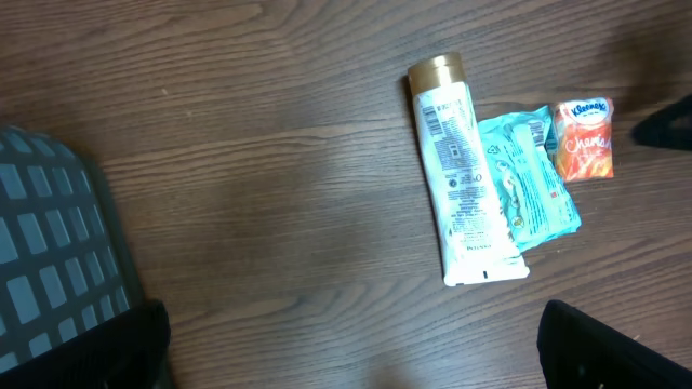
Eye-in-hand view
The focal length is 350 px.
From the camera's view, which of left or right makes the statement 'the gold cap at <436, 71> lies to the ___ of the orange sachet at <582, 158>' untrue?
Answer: right
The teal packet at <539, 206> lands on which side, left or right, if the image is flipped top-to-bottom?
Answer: right
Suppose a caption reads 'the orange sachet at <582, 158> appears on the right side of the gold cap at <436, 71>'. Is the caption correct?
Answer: yes
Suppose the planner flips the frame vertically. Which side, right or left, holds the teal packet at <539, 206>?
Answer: right
